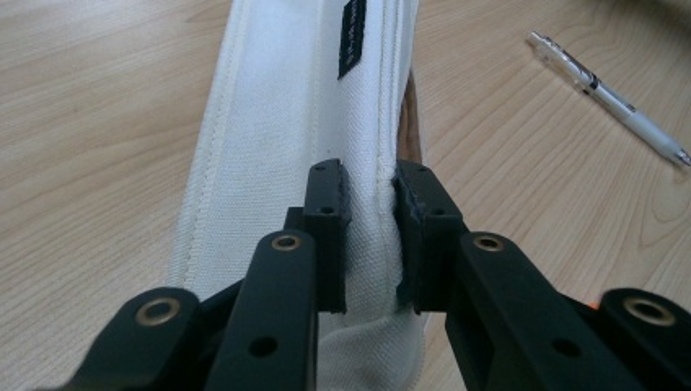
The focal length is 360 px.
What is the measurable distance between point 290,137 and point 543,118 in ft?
0.59

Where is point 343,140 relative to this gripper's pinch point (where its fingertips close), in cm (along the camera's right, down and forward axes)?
(-1.1, -2.1, 0.9)

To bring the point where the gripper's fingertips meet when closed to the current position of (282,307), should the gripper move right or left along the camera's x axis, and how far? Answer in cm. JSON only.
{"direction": "left", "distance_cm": 2.0}

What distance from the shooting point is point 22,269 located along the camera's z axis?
0.470ft

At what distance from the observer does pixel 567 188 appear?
0.728 feet

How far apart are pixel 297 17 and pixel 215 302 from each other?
0.659 feet

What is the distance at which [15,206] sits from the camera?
0.15 metres

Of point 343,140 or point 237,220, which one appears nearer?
point 343,140

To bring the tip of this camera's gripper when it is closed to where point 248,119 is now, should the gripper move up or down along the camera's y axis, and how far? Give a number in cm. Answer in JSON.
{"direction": "up", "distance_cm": 4.3}

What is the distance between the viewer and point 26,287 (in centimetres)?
14.1

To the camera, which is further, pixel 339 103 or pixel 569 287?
pixel 569 287

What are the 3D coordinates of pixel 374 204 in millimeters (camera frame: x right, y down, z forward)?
(8, 2, 101)

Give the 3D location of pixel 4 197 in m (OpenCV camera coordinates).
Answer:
(-0.150, 0.001, 0.154)

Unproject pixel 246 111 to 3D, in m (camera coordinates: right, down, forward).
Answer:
(-0.054, -0.046, 0.193)

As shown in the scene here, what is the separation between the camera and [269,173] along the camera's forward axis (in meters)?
0.18

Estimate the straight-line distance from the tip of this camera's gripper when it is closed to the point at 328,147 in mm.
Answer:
37

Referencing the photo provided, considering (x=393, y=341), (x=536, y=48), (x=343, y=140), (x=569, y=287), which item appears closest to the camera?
(x=393, y=341)

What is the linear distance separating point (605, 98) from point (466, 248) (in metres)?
0.26

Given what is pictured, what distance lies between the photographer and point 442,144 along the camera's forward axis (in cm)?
21.6

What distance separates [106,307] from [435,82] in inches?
8.74

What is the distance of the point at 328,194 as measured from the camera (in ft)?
0.30

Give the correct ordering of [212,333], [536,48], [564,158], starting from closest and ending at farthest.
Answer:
[212,333] → [564,158] → [536,48]

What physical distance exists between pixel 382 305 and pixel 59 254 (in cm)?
14.1

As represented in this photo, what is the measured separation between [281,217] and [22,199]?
113 mm

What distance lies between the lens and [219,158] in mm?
180

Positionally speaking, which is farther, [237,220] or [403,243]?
[237,220]

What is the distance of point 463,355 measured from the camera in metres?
0.07
